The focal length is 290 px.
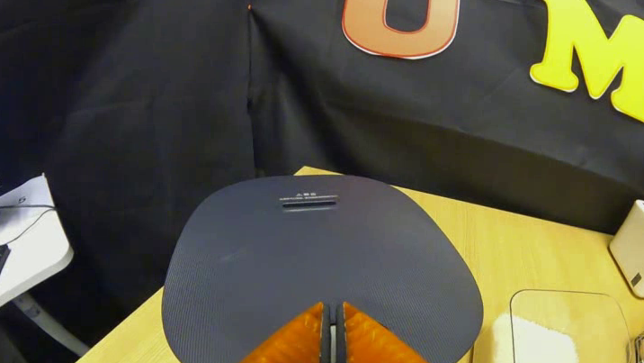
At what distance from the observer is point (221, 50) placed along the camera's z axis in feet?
2.239

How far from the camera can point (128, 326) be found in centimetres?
26.4

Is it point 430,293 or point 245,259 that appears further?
point 245,259

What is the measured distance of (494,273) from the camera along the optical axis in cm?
38.1

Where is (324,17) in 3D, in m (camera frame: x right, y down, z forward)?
(-0.001, -0.465, 0.604)

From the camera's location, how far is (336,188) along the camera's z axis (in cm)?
24.1

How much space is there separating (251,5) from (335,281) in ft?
2.769

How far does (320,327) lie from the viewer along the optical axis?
0.112 metres

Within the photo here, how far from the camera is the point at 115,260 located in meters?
0.713

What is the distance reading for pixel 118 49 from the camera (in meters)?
0.512

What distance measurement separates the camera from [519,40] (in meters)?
0.400

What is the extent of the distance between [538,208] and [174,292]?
28.06 inches

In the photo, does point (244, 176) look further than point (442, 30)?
Yes

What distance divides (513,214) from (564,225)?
0.151 m

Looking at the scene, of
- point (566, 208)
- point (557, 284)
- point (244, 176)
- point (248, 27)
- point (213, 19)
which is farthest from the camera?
point (244, 176)

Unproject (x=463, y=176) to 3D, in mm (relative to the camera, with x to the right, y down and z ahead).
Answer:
(321, -16, 591)

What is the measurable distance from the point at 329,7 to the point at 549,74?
1.755ft

